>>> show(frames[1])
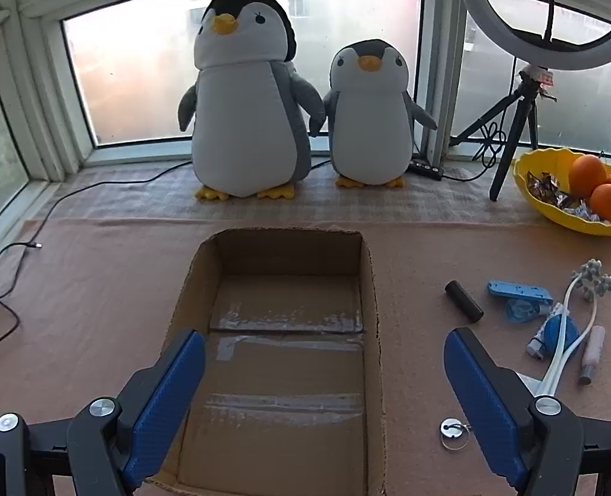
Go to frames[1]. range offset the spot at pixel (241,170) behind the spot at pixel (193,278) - 16 cm
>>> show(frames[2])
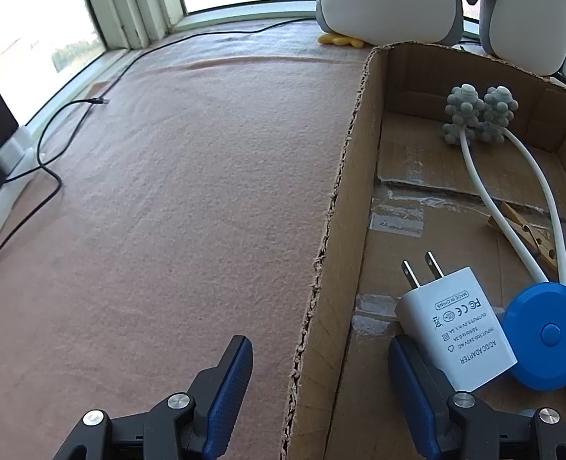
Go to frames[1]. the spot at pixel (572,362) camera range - 30 cm
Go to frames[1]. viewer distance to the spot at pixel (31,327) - 37 cm
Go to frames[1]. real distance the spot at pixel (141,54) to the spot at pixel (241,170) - 31 cm
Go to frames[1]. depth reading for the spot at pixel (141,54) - 54 cm
